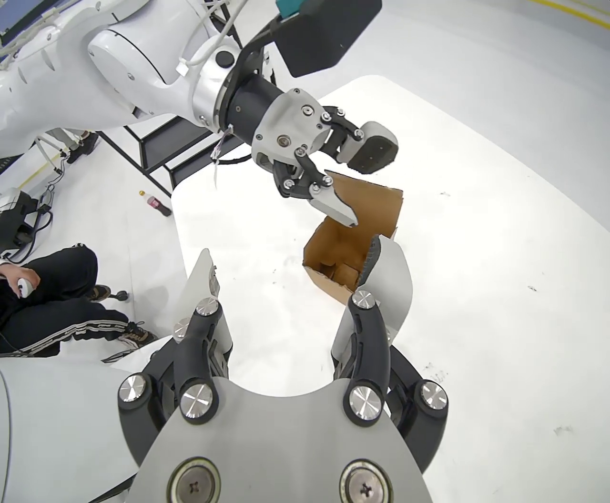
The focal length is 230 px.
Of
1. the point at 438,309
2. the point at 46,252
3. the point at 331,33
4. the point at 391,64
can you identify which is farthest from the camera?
the point at 46,252

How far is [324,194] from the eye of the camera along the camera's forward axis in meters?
0.207

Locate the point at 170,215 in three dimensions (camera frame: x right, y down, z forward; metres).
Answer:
(-0.804, -0.249, 1.612)

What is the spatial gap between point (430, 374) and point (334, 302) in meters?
0.149

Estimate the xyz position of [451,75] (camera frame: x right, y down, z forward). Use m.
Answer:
(1.086, -1.148, 1.352)

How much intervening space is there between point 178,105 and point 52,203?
10.680ft

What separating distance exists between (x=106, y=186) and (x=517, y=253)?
2.720 meters

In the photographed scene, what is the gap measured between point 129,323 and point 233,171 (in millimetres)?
973

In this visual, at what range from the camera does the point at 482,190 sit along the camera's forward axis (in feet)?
1.104

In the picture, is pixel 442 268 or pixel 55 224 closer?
pixel 442 268

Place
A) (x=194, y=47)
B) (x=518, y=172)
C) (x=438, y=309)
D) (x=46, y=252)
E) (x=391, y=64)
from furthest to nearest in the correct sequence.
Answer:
(x=46, y=252)
(x=391, y=64)
(x=518, y=172)
(x=438, y=309)
(x=194, y=47)

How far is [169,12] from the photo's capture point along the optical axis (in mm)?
161

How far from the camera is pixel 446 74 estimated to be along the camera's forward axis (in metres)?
1.367

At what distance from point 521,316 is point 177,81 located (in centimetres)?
44.6

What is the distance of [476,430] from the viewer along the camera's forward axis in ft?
0.762

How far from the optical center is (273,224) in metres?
0.438

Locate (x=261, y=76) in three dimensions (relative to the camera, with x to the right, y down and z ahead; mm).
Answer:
(-21, -153, 194)

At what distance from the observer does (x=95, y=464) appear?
0.815 feet

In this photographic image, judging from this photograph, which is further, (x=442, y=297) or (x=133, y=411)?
(x=442, y=297)

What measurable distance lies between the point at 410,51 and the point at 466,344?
7.194 ft

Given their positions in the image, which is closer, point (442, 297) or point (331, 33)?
point (331, 33)

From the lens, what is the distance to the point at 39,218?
7.569 feet

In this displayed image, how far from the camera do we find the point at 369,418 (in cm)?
5.5
